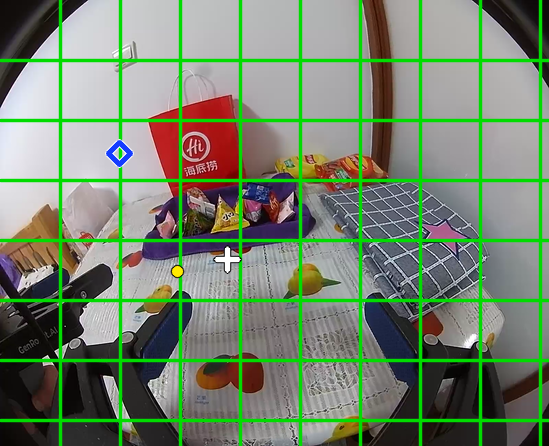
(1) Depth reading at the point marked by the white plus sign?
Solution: 36.8 cm
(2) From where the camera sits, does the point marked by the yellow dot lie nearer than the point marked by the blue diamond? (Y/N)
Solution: Y
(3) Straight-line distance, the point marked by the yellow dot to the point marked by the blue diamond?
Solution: 53.9 cm
